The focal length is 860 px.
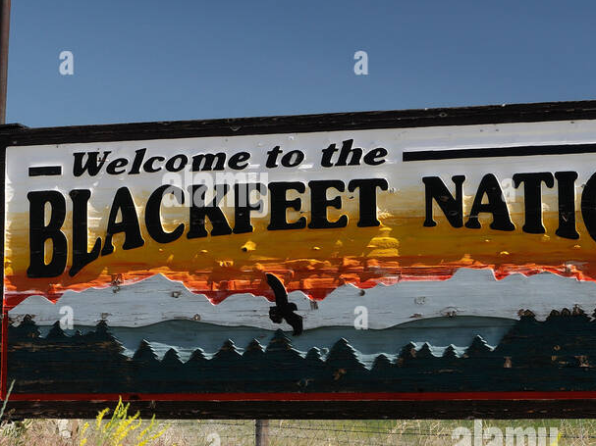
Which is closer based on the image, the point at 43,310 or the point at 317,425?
the point at 43,310

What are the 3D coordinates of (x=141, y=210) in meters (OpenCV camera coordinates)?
(-1.02, -0.08, 5.54)

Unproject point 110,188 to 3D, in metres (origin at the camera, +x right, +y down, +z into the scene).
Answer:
(-1.23, -0.23, 5.55)

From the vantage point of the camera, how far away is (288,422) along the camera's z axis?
1348 cm

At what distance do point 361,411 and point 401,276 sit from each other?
863 mm

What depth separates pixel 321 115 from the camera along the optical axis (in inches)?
218

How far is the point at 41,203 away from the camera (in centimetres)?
558

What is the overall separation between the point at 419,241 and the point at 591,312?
1088 millimetres

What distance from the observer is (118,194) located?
5.55 meters

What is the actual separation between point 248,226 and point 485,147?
1.55 metres

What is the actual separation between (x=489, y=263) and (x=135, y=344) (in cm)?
227

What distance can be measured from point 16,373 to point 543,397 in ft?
10.8

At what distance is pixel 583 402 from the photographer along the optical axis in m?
5.21

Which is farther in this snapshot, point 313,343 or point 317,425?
point 317,425

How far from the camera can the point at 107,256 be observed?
5.52m

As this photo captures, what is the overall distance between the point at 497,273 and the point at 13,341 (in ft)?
10.2

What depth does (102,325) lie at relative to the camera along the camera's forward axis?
17.8 feet

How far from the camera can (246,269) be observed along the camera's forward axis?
17.9 feet

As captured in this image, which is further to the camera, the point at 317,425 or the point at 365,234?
the point at 317,425

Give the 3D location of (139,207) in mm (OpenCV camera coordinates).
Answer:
(-1037, -103, 5541)

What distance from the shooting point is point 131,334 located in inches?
214
